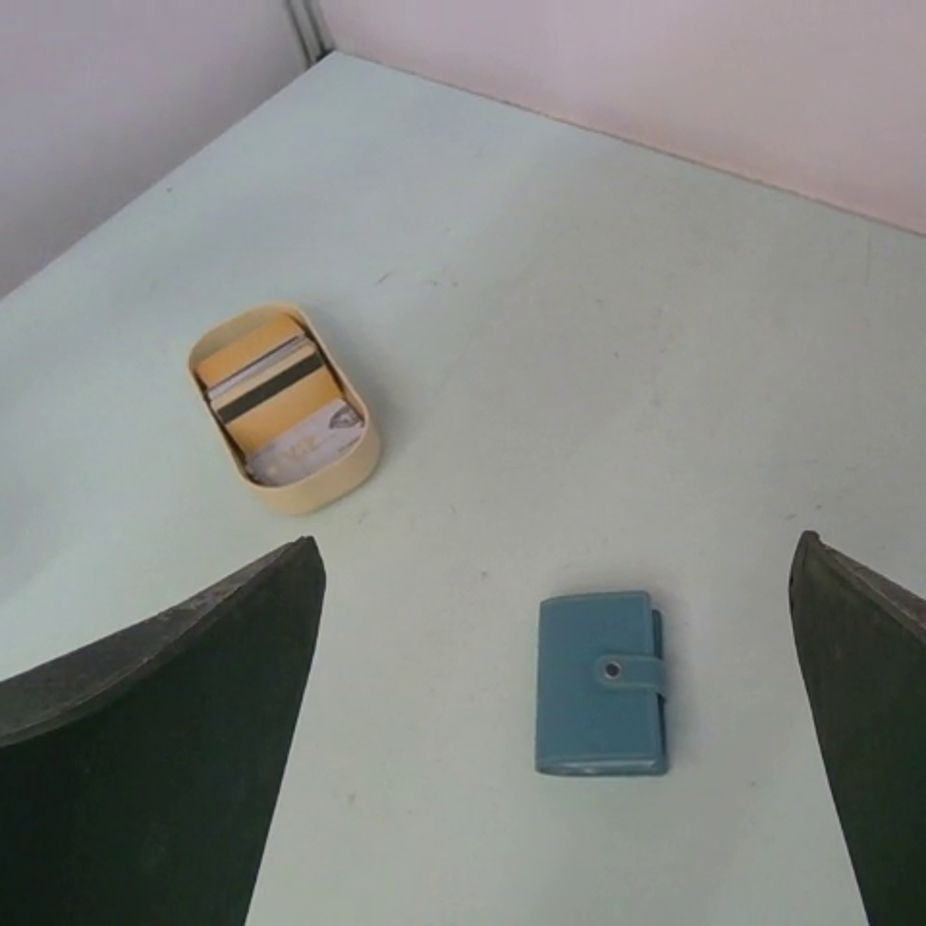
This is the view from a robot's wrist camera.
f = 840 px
1. What's the end-to-end length of the card holder near (604, 676)? I need it in centimetres. Number only.
10.7
2. Any idea how wide the card holder near (604, 676) is? I need it in centimetres. Number only.
7.6
